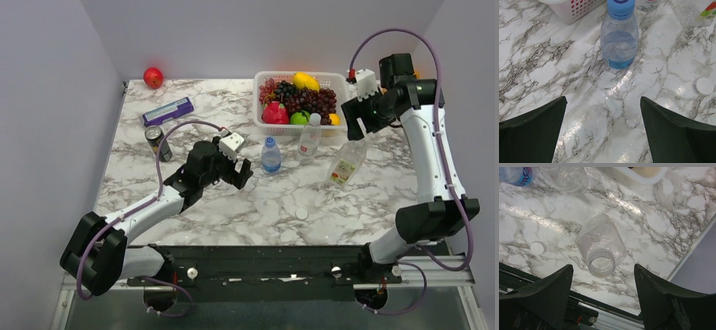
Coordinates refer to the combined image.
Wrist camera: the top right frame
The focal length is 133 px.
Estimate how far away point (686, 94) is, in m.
0.287
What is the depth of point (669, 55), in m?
0.311
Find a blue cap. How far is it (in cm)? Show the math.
Location: (620, 6)
Edge pixels: (607, 10), (634, 10)
Size in the image = 634 − 607 = 27 px
Actual size ≈ 3.0 cm
Depth = focal length × actual size / size in the image = 133 × 3.0 / 27 = 14.8 cm
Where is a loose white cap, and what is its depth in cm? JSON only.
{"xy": [705, 85], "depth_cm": 28.2}
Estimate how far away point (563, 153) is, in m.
0.243
